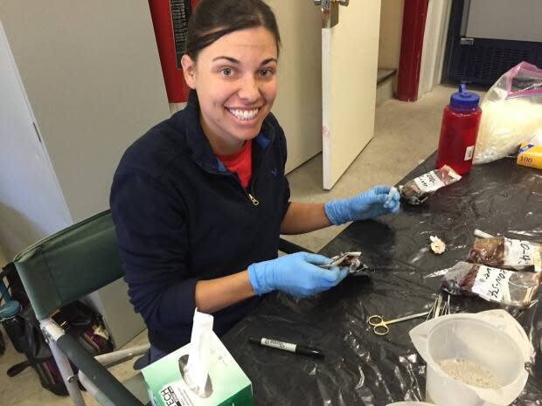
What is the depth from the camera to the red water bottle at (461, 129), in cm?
117.0
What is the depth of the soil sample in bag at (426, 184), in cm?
112.2
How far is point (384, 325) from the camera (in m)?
0.77
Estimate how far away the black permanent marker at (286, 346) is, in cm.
72.4
